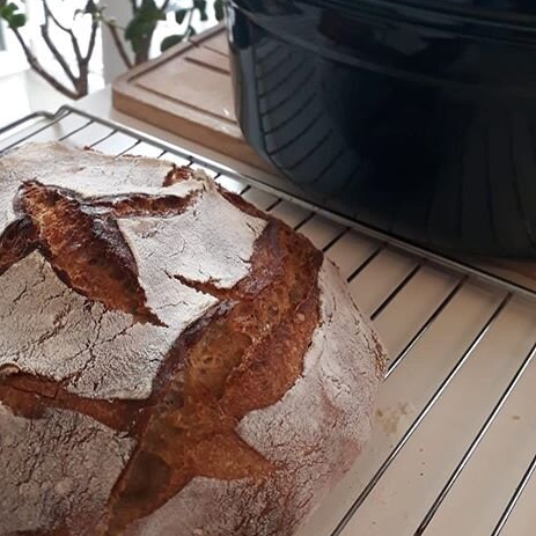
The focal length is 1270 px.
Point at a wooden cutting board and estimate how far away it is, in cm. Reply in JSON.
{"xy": [189, 95], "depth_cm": 75.1}
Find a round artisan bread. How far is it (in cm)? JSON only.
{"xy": [102, 371], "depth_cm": 51.5}
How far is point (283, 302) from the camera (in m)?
0.557
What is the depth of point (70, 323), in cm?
52.7
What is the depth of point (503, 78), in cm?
54.5
